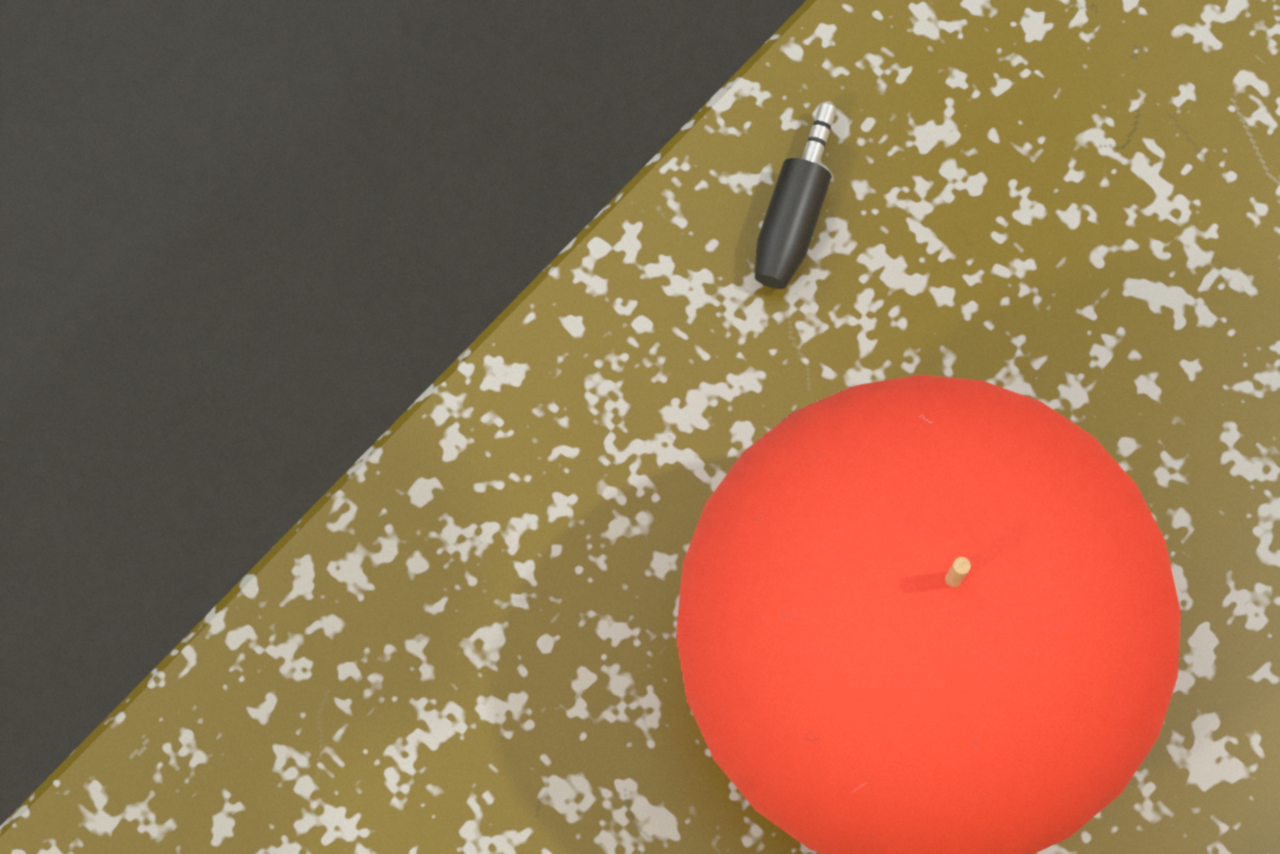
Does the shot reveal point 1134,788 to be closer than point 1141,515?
No

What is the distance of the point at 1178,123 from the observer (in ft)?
1.501

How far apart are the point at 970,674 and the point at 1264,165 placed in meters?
0.152

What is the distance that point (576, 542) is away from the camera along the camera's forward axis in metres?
0.437

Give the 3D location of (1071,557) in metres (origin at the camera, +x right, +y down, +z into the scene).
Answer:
(0.066, 0.020, 0.360)

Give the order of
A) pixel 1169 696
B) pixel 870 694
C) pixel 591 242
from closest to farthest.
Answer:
pixel 870 694 < pixel 1169 696 < pixel 591 242

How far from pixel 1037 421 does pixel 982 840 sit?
6.7 centimetres

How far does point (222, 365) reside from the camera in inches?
54.94

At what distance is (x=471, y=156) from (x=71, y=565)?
0.340 meters

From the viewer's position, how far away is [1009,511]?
0.361 metres

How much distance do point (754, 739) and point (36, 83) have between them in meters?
1.171

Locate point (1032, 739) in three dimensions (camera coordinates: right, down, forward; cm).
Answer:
(6.0, 4.7, 35.7)

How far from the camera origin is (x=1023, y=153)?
45.6 centimetres

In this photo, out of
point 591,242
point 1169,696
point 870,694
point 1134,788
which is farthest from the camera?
point 591,242

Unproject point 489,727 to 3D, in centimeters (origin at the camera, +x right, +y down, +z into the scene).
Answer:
(-2.7, 5.5, 42.8)

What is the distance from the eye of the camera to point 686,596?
38.5 cm

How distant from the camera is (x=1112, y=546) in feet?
1.196

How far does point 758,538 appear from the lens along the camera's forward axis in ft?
1.210

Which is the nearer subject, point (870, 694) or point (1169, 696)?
point (870, 694)

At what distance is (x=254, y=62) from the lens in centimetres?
144.6

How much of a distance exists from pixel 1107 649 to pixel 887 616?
35 millimetres

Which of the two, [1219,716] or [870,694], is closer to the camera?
[870,694]

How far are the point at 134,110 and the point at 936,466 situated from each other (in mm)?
1149
